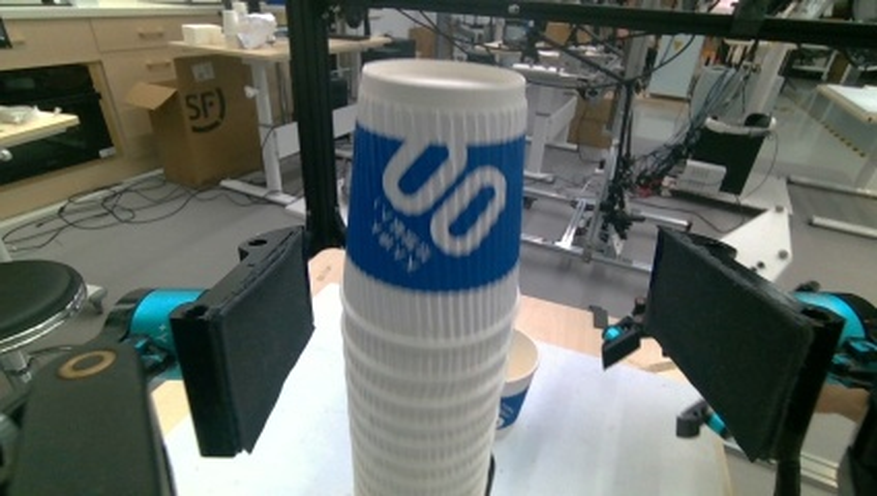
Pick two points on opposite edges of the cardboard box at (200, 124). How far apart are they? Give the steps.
Actual span ≈ 62.5 cm
Edges: (177, 58), (220, 179)
Span in the image = √((220 − 177)² + (179 − 58)²) = 128 px
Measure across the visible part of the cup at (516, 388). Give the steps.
Actual span ≈ 8.8 cm
Edges: (509, 427), (527, 337)
Span in the image = √((527 − 509)² + (427 − 337)²) = 92 px
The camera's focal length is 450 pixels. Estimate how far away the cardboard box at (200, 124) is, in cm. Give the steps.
Depth = focal length × actual span ÷ span in the image = 450 × 62.5 ÷ 128 = 219.7 cm
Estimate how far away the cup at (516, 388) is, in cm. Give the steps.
Depth = focal length × actual span ÷ span in the image = 450 × 8.8 ÷ 92 = 43.0 cm
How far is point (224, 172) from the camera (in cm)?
247.4
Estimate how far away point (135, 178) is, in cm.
247.4
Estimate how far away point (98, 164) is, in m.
2.295
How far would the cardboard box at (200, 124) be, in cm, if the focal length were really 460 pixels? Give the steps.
Depth = focal length × actual span ÷ span in the image = 460 × 62.5 ÷ 128 = 224.6 cm
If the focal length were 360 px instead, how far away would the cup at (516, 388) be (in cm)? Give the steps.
Depth = focal length × actual span ÷ span in the image = 360 × 8.8 ÷ 92 = 34.4 cm
